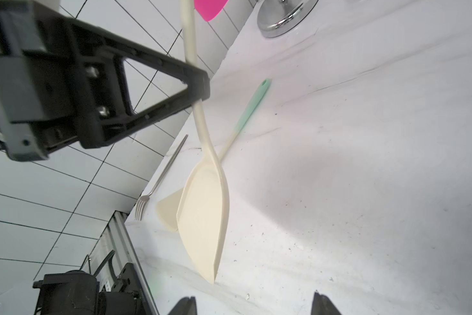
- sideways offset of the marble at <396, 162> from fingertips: 15.7 centimetres right
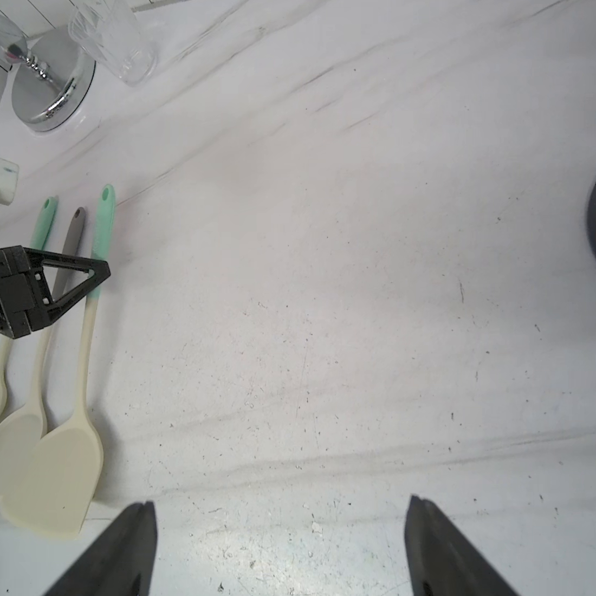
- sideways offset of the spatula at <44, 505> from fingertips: 23.8 centimetres left
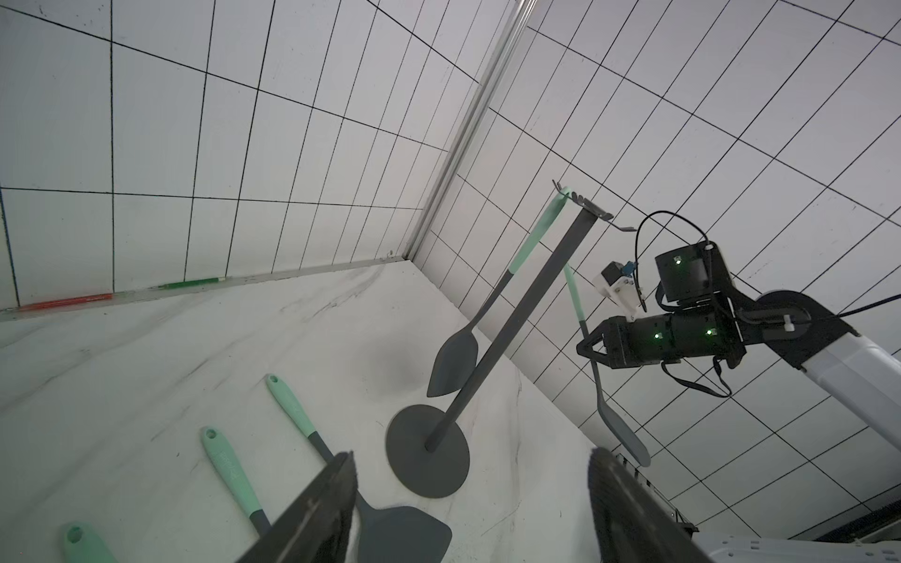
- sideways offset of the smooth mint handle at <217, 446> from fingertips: 27.9 centimetres left
